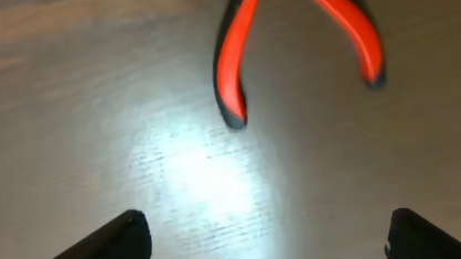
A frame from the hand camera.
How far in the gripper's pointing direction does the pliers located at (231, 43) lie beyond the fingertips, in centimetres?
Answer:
7.9 centimetres.
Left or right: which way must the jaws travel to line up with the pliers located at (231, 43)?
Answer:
Left.
